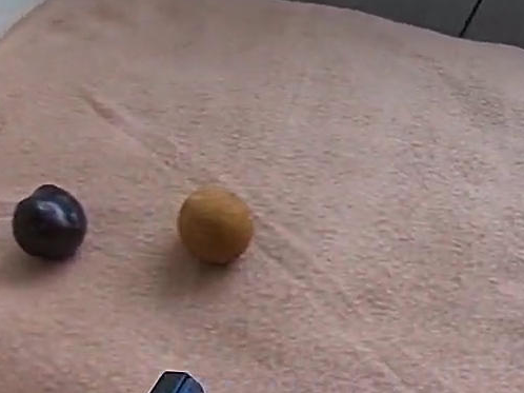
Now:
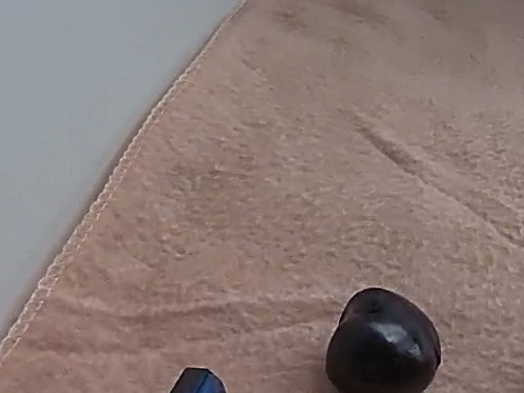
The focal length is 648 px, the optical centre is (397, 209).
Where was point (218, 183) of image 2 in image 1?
out of view
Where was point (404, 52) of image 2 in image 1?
[135, 42]
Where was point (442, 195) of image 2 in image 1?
[127, 137]
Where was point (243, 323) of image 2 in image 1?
out of view
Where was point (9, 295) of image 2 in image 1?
out of view
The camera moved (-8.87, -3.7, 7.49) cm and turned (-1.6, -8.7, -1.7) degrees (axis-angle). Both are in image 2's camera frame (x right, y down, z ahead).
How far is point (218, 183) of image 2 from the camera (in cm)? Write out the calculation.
Same point in image 1: out of view, so can't triangulate
Depth ≈ 18.7 cm
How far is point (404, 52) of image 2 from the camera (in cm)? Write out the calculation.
Same point in image 1: (135, 42)
Lens distortion: too large to triangulate
Depth ≈ 25.2 cm
